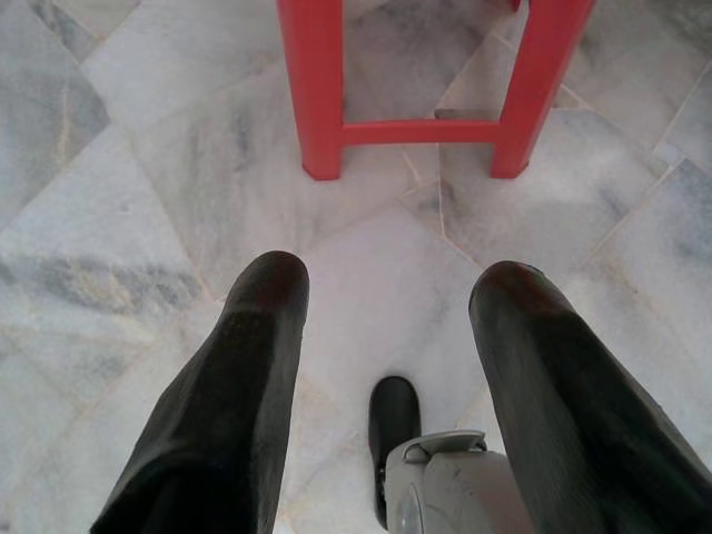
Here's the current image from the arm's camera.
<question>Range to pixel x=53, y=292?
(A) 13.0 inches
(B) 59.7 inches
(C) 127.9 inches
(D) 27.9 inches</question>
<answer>D</answer>
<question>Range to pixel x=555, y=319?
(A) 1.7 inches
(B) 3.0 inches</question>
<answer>B</answer>
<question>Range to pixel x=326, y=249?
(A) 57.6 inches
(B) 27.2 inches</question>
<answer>B</answer>
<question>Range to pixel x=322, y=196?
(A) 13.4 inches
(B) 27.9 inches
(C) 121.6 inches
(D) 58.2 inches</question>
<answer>B</answer>
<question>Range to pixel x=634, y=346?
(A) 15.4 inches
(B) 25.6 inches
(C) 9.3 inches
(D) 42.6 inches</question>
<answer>B</answer>
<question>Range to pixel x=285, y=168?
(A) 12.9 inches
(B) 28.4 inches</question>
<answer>B</answer>
